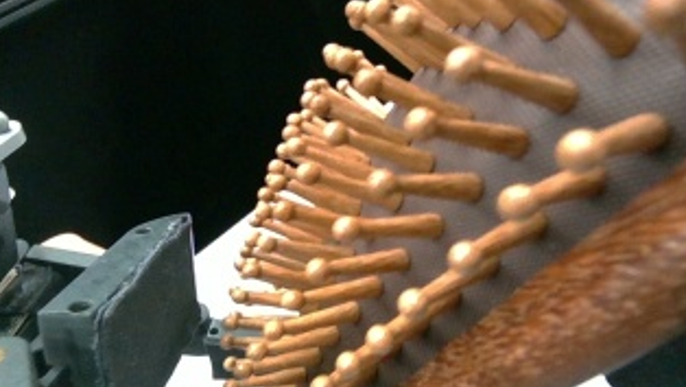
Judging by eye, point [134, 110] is 120.3 centimeters from the camera.
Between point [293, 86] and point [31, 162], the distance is 73.9 centimeters.
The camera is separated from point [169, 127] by 126.6 centimeters.
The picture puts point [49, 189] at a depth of 112.0 centimeters.
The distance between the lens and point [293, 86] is 147.4 centimeters.
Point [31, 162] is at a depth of 108.8 centimeters.
